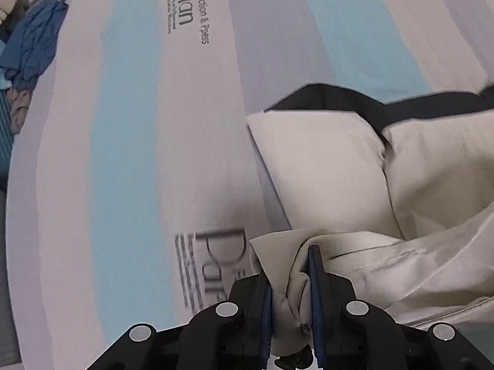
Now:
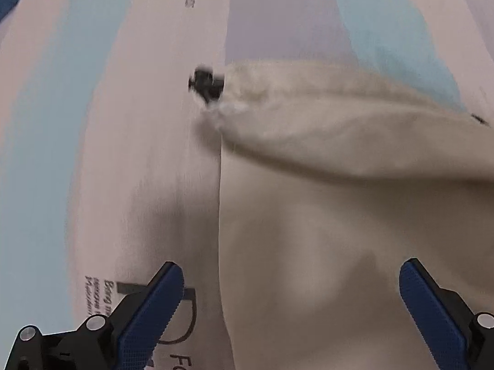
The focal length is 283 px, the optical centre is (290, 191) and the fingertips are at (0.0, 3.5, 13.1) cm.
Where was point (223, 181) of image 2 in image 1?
[269, 166]
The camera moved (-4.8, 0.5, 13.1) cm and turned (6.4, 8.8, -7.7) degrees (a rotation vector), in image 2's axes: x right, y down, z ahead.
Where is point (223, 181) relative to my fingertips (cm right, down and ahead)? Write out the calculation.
Match in image 1: (269, 166)
Lens distortion: too large to triangulate
Depth by eye ≈ 18.7 cm
Right of the camera = (x − centre x) × depth ÷ focal length = (223 − 290) × 18.7 ÷ 283 = -4.4 cm
Down from the camera = (y − centre y) × depth ÷ focal length = (181 − 191) × 18.7 ÷ 283 = -0.7 cm
Offset = (right, down, depth) − fingertips = (-4.4, -0.7, 18.7) − (0.0, 3.5, 13.1) = (-4.4, -4.2, 5.6) cm
Between the fingers? no
